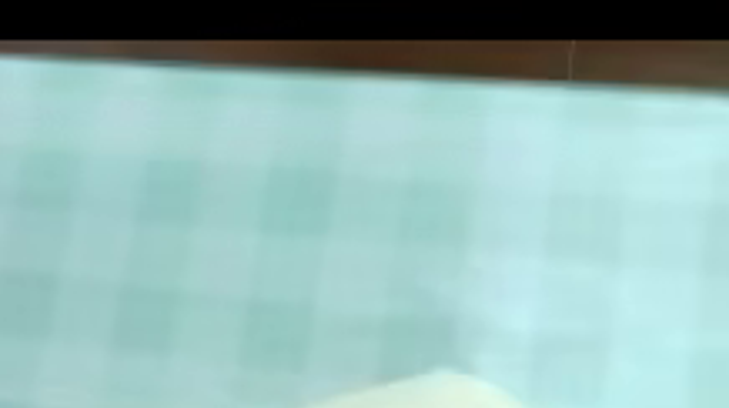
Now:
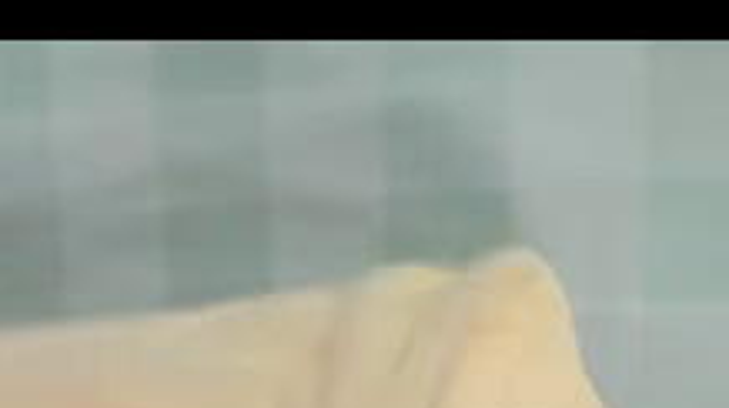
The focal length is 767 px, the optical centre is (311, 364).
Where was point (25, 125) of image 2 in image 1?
[286, 236]
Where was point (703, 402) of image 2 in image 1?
out of view
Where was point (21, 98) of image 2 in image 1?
[288, 220]
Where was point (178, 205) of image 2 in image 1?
[378, 302]
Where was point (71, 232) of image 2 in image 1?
[301, 306]
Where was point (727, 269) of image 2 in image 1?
[721, 398]
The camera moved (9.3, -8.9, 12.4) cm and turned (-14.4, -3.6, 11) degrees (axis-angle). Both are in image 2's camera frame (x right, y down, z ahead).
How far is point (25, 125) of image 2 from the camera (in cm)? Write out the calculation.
Same point in image 1: (286, 236)
Lens distortion: small
Corrected for the turn = (286, 236) rotated by (14.4, 3.6, -11) degrees = (289, 29)
Shift in x = 289 - 25 = 264 px
Pixels from centre = 289 - 311 = -22 px
Depth = (focal length * move right - pixels from centre * move ahead) / shift = (767 * 9.3 - (-22) * 12.4) / 264 = (7133.1 - (-272.8)) / 264 = 7405.9 / 264 = 28.1 cm
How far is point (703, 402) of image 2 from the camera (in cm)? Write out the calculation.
Same point in image 1: out of view, so can't triangulate
Depth by eye: about 24.3 cm
